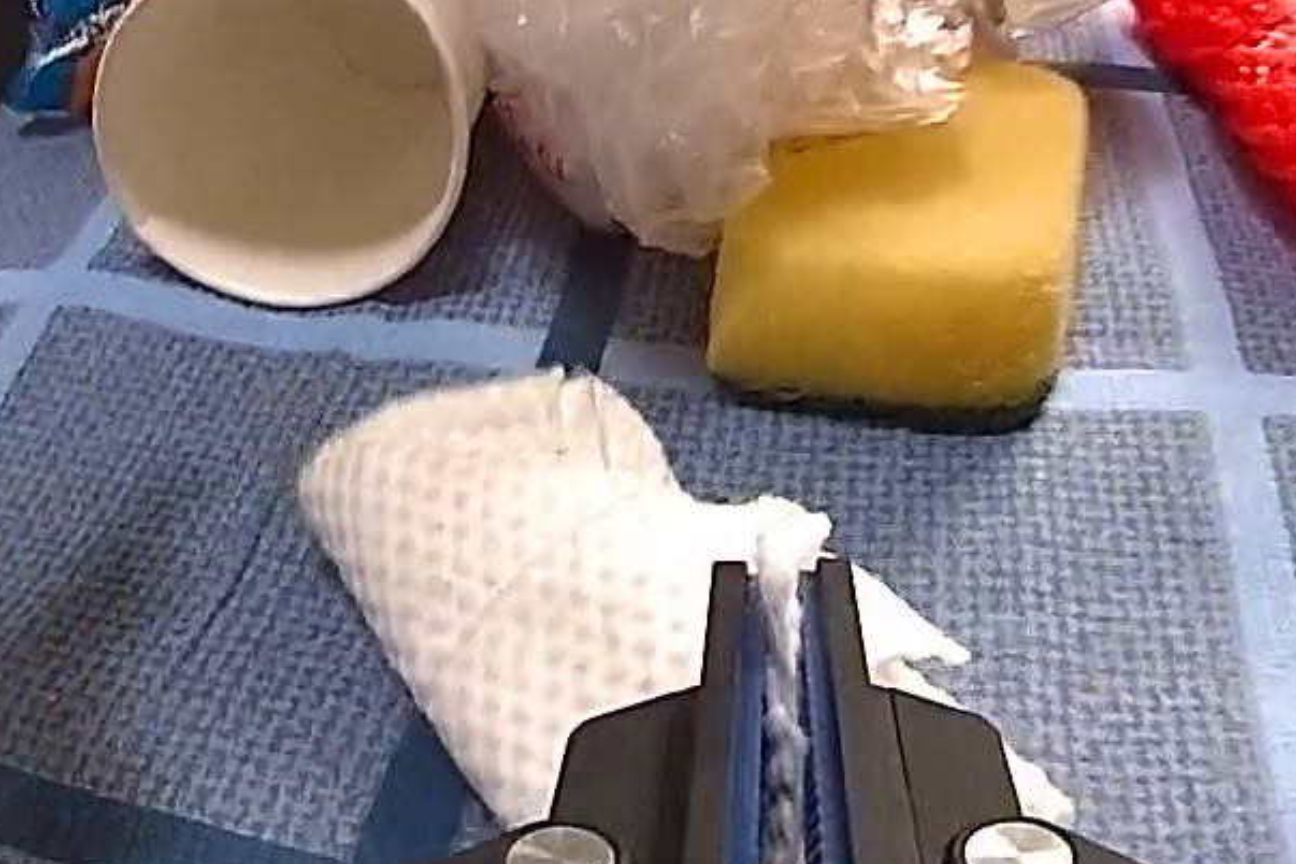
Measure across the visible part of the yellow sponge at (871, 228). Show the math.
Real size ≈ 4.9 cm
Edge pixels: (741, 210), (1075, 258)
Apparent size = √((1075 - 741)² + (258 - 210)²) = 337 px
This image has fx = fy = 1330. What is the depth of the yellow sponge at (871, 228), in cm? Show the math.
Distance from the camera = focal length · real size / apparent size = 1330 · 4.9 / 337 = 19.3 cm
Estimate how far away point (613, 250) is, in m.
0.238
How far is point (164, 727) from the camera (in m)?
0.151
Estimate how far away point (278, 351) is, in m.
0.217
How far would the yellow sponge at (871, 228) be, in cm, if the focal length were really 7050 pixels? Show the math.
Distance from the camera = focal length · real size / apparent size = 7050 · 4.9 / 337 = 102.5 cm
